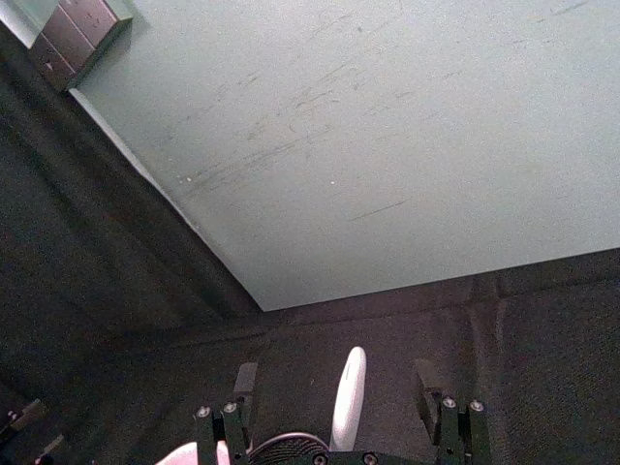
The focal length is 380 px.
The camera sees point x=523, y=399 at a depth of 11 inches.
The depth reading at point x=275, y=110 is 28 inches.
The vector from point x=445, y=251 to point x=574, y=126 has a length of 12 inches.
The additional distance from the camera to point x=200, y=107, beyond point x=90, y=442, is 8 inches.
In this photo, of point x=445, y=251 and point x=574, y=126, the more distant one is point x=445, y=251.
